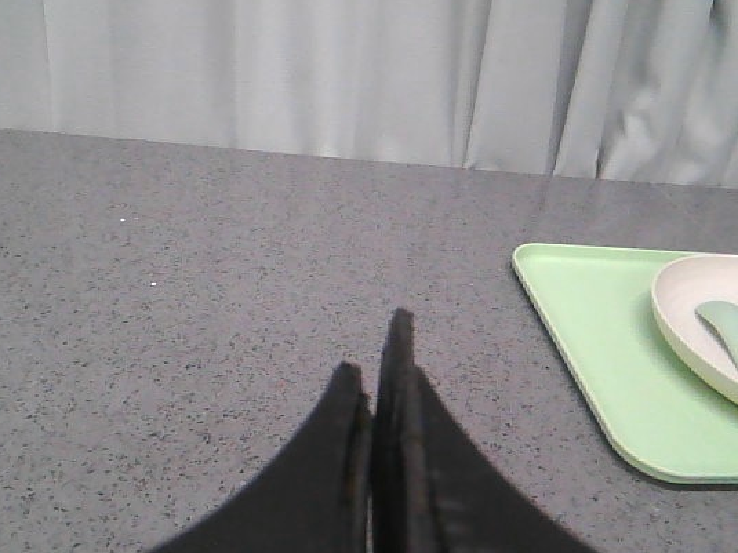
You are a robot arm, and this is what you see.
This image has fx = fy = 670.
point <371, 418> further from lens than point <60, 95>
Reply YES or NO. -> NO
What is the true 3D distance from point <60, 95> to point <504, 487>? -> 72.9 centimeters
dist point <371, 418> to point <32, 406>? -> 32.4 centimeters
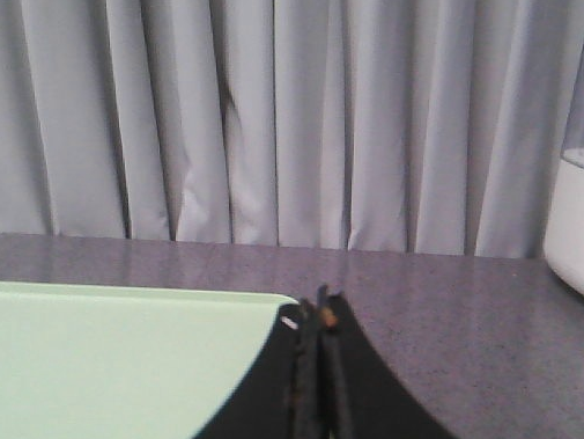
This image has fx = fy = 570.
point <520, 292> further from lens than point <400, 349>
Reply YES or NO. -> YES
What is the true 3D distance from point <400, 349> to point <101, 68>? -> 54.2 centimeters
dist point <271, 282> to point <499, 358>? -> 27.9 centimeters
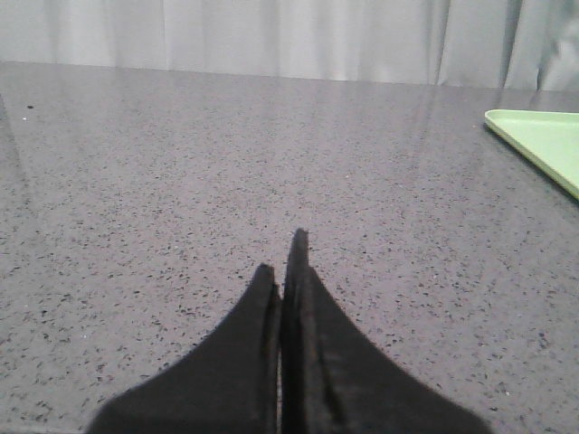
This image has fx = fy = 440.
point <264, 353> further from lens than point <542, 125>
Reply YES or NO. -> NO
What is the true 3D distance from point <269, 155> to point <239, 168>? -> 4.2 centimeters
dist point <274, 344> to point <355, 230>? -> 20.9 centimeters
